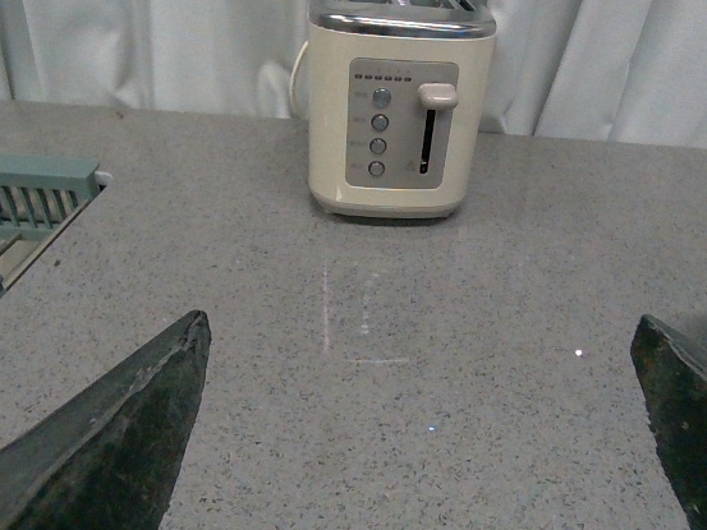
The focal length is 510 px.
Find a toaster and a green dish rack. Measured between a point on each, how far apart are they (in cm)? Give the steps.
Toaster: at (399, 50), depth: about 39.1 cm
Green dish rack: at (21, 202), depth: about 56.8 cm
Difference across the image: about 42.7 cm
Depth difference = 56.8 - 39.1 = 17.7 cm
Total distance = sqrt(difference across the image^2 + depth difference^2) = sqrt(42.7^2 + 17.7^2) = 46.2 cm
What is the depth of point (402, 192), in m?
0.458
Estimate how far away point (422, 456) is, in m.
0.286
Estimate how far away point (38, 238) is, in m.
0.572
